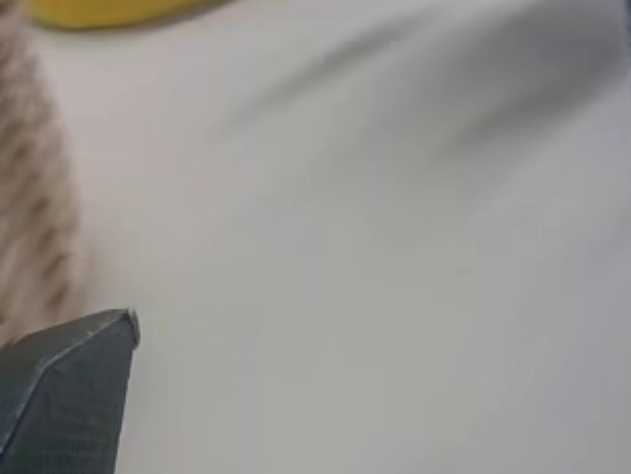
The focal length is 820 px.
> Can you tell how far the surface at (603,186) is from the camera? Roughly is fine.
Approximately 11 inches.
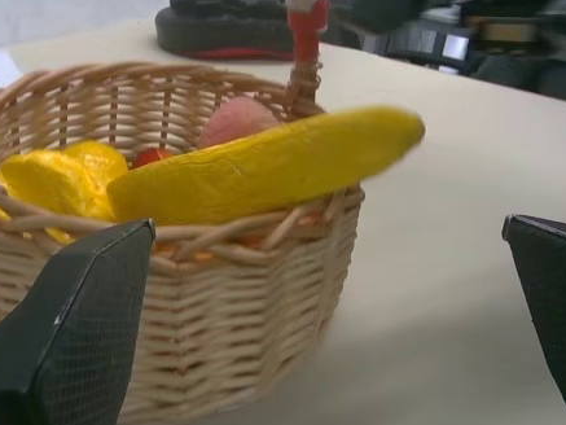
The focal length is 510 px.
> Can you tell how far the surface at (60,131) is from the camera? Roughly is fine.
Approximately 11 inches.
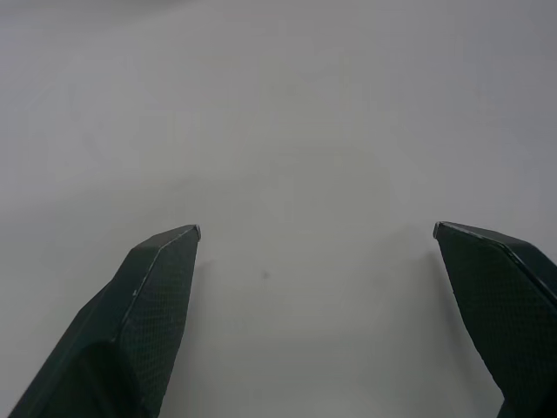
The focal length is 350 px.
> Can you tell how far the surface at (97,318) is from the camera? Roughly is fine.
Approximately 2 inches.
